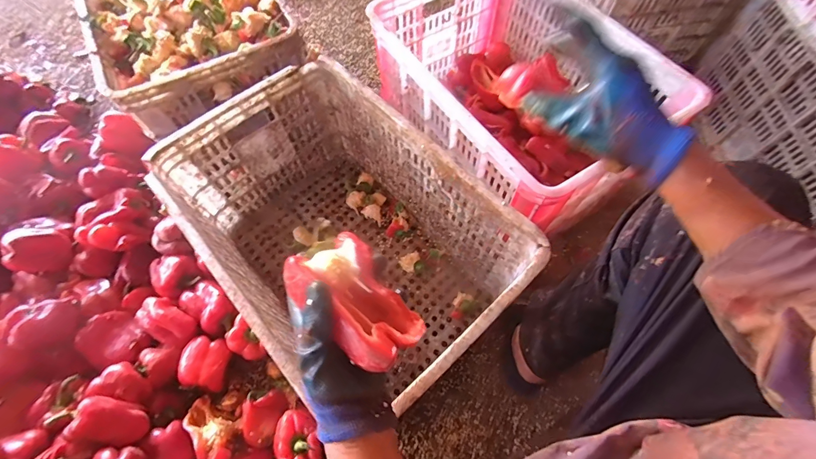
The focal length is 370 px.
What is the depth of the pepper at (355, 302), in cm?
33.5
